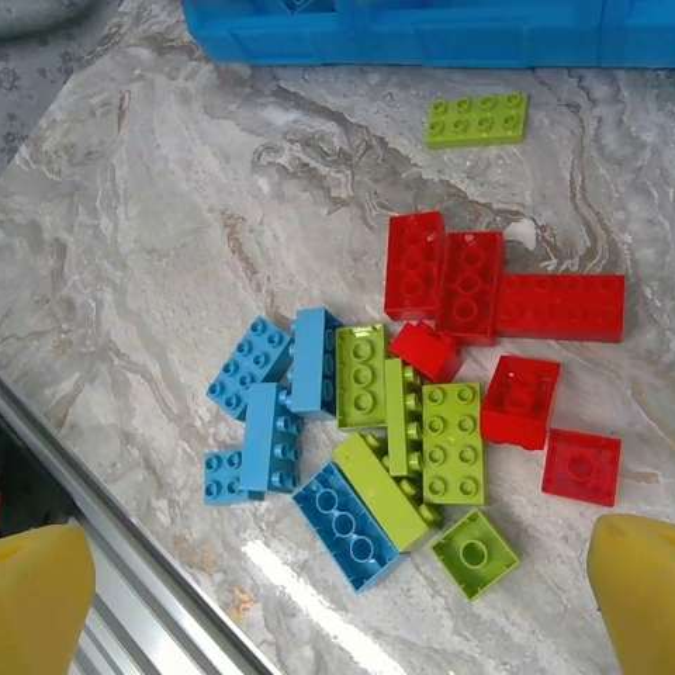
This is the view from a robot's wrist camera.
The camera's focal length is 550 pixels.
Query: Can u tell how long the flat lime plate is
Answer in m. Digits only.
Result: 0.06
